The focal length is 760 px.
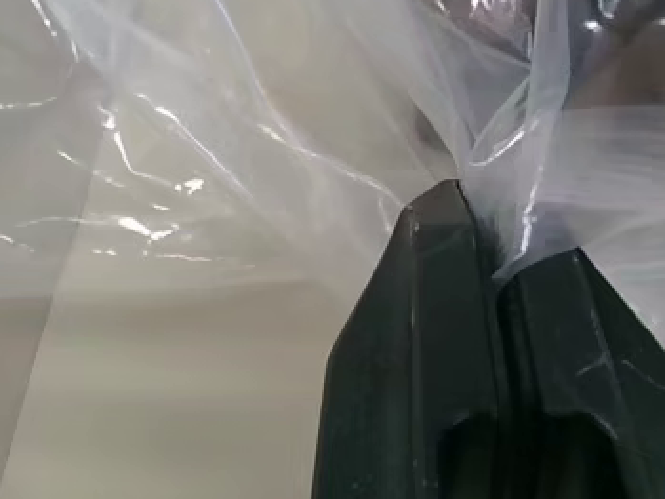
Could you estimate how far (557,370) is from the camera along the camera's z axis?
0.213 ft

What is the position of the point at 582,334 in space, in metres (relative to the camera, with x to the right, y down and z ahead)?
(0.023, 0.008, 0.067)

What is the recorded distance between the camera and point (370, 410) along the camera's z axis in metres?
0.064

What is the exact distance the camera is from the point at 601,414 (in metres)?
0.061

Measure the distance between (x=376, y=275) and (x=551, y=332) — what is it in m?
0.018

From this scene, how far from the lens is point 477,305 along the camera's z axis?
0.231 ft

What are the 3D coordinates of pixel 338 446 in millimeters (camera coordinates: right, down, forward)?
(1, 16, 63)

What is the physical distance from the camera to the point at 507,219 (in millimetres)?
80

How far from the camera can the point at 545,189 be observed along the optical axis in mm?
82

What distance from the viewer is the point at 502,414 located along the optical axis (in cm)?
6.5

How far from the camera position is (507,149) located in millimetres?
88

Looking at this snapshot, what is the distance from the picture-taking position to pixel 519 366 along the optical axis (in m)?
0.068

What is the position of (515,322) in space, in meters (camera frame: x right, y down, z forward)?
(0.017, 0.007, 0.071)
